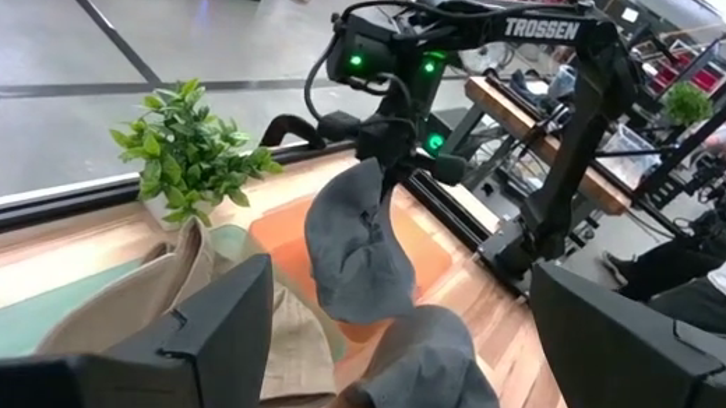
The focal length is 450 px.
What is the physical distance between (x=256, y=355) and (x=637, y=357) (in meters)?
0.068

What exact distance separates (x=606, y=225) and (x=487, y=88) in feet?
6.873

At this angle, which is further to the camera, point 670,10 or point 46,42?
point 670,10

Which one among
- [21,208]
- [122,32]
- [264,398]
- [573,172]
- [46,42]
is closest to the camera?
[264,398]

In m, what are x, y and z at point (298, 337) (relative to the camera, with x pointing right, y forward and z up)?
(-0.060, 0.424, -0.124)

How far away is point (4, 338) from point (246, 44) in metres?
2.956

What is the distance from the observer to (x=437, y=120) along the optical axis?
232.0 centimetres

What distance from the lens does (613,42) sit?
0.529 m

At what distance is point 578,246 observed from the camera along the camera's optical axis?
9.874 ft

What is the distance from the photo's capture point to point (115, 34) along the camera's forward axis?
2.367 m

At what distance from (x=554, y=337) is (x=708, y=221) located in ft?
6.537

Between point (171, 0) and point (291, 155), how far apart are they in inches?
107.03

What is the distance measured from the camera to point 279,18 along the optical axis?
11.881 feet

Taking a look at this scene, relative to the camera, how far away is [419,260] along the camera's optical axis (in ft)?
2.415

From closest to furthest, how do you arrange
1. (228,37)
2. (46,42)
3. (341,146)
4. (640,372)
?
1. (640,372)
2. (341,146)
3. (46,42)
4. (228,37)

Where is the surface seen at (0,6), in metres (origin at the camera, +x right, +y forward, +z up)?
(-1.610, 2.086, 0.880)

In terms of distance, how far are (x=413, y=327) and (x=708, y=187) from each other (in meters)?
1.884

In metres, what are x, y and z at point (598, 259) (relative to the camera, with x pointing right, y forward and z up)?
(1.593, 2.967, -0.373)

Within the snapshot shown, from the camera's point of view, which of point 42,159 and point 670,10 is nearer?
point 42,159

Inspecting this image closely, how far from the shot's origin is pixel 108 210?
0.520 m

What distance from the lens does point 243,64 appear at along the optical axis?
279.1cm

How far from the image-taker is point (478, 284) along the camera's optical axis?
2.536ft
